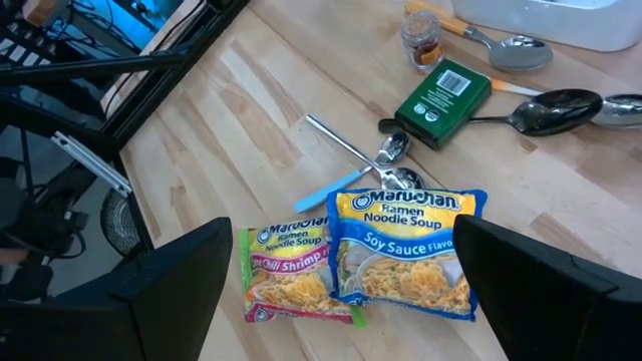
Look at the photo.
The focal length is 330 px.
If the wrist turned the camera away from the spice jar, would it be turning left or right?
[a] right
[b] left
Answer: b
If objects were handed over in order from the top of the image to the bottom, which of the spice jar or the blue soy ramen pack would be handed over first?
[a] the spice jar
[b] the blue soy ramen pack
Answer: a
Stitching this image onto the left end of a panorama, would the spice jar sit nearer the stitch line than the far edge?
[a] no
[b] yes
Answer: b
